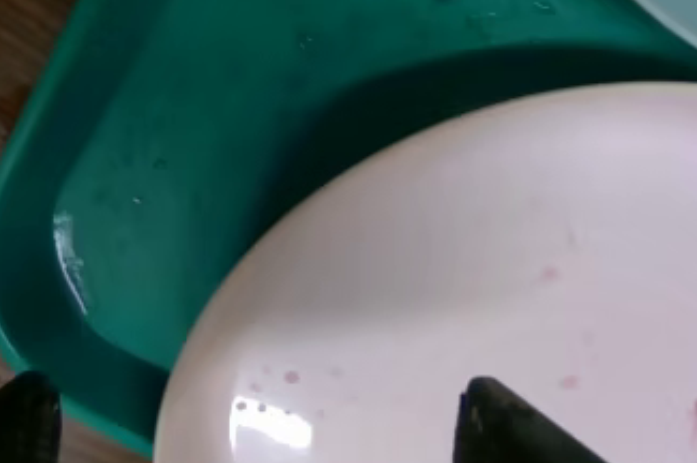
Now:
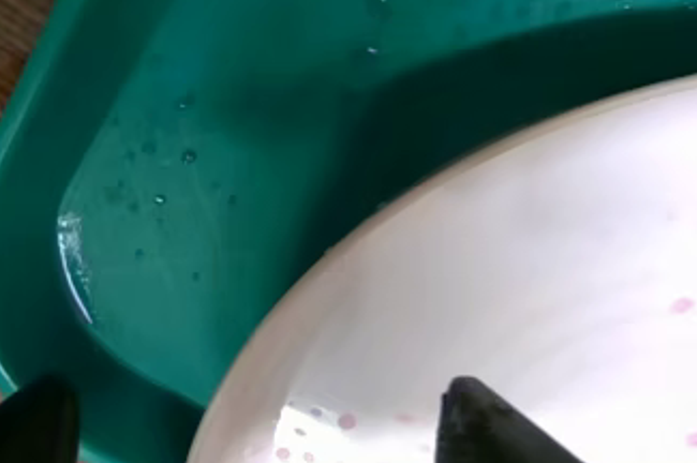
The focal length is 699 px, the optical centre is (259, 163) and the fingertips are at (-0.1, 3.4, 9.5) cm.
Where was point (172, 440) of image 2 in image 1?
[146, 399]
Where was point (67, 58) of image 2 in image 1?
[64, 87]
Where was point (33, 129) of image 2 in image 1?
[34, 145]
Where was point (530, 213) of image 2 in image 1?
[426, 200]
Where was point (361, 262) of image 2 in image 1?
[294, 239]
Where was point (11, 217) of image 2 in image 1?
[16, 218]
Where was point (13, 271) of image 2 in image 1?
[17, 263]
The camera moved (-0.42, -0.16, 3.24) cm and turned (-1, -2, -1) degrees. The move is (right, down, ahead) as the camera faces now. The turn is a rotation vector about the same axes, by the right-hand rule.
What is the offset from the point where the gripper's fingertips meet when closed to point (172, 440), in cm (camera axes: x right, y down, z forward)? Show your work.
Match in image 1: (146, 399)
Lens distortion: small
Corrected for the turn = (146, 399) rotated by (1, 2, 1) degrees = (168, 383)
Shift in y = 383 − 440 = -57 px
Pixels from centre = 383 − 163 = 220 px
Depth = (focal length × move down − pixels from centre × move ahead) / shift = (699 × (-0.16) − 220 × 3.24) / (-57) = (-111.84 − 712.8) / (-57) = -824.64 / (-57) = 14.5 cm
Right of the camera = (x − centre x) × depth / focal length = (172 − 259) × 14.5 / 699 = -1.8 cm
Down from the camera = (y − centre y) × depth / focal length = (440 − 163) × 14.5 / 699 = 5.7 cm
From the fingertips = (right, down, depth) − fingertips = (-1.8, 5.7, 14.5) − (-0.1, 3.4, 9.5) = (-1.7, 2.3, 5.0) cm
Between the fingers? no
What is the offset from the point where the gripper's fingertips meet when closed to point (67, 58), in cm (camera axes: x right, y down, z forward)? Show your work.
Match in image 1: (64, 87)
Lens distortion: small
Corrected for the turn = (64, 87) rotated by (1, 2, 1) degrees = (91, 72)
Shift in x = 91 − 67 = 24 px
Pixels from centre = 91 − 259 = -168 px
Depth = (focal length × move right − pixels from centre × move ahead) / shift = (699 × (-0.42) − (-168) × 3.24) / 24 = (-293.58 − (-544.32)) / 24 = 250.74 / 24 = 10.4 cm
Right of the camera = (x − centre x) × depth / focal length = (67 − 259) × 10.4 / 699 = -2.9 cm
Down from the camera = (y − centre y) × depth / focal length = (58 − 163) × 10.4 / 699 = -1.6 cm
From the fingertips = (right, down, depth) − fingertips = (-2.9, -1.6, 10.4) − (-0.1, 3.4, 9.5) = (-2.8, -5.0, 0.9) cm
Between the fingers? no
